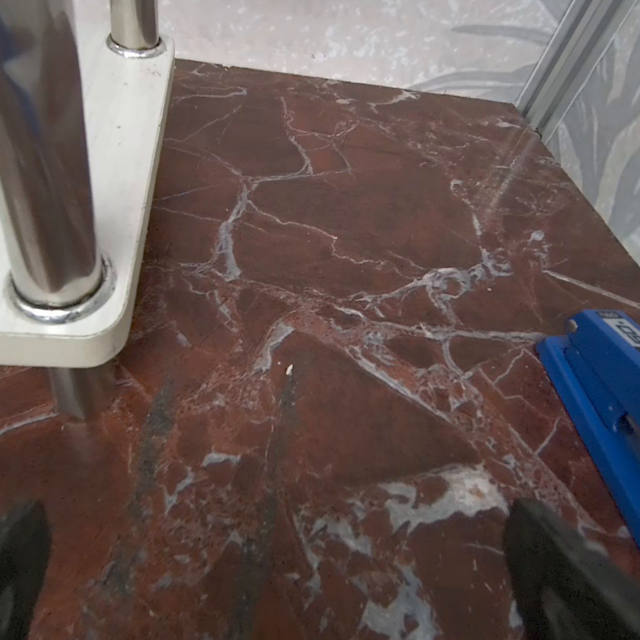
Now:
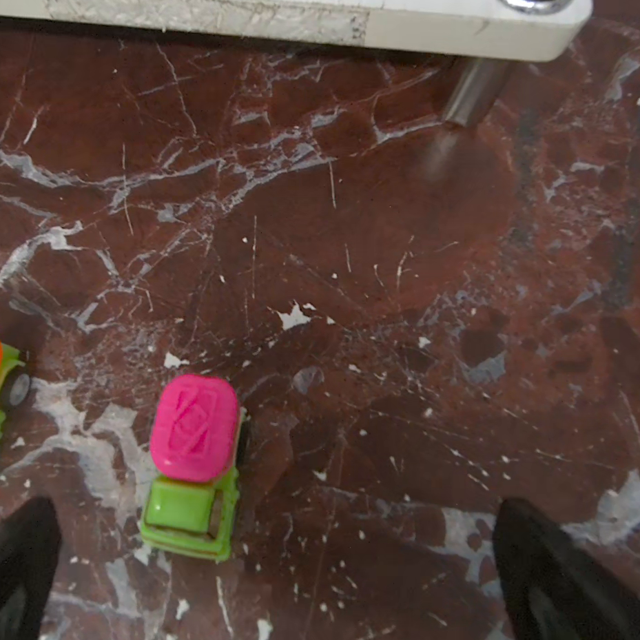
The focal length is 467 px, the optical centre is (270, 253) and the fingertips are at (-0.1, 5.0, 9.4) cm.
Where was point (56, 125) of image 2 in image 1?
out of view
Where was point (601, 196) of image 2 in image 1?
[232, 498]
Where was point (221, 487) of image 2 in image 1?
out of view
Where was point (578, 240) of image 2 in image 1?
[194, 570]
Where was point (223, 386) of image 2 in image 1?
out of view
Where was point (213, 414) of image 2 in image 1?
out of view
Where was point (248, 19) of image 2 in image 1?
out of view
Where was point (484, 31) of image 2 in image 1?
out of view
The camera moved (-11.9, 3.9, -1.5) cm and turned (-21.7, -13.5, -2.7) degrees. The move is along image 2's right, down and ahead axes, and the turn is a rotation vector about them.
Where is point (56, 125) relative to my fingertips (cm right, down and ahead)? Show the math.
Same point in image 1: out of view, so can't triangulate
Depth ≈ 22.1 cm
Right of the camera ≈ -10.1 cm
Down from the camera ≈ -5.7 cm
Offset = (right, down, depth) - fingertips = (-10.1, -5.7, 22.1) - (-0.1, 5.0, 9.4) = (-10.0, -10.7, 12.7) cm
If I closed now, would that point be between the fingertips? no
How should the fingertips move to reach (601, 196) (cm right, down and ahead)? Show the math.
Same point in image 1: (232, 498)
Lens distortion: small
Corrected for the turn = (232, 498) rotated by (21.7, 13.5, 2.7) degrees = (336, 303)
Parallax in x = 336 - 601 = -265 px
Pixels from centre = 336 - 270 = 66 px
Depth = (focal length * move right - pixels from centre * move ahead) / parallax = (467 * (-11.9) - 66 * (-1.5)) / (-265) = (-5557.3 - (-99)) / (-265) = -5458.3 / (-265) = 20.6 cm
Right of the camera ≈ 14.7 cm
Down from the camera ≈ -2.4 cm
Offset = (right, down, depth) - fingertips = (14.7, -2.4, 20.6) - (-0.1, 5.0, 9.4) = (14.8, -7.4, 11.2) cm
If I closed now, would that point be between the fingertips? no
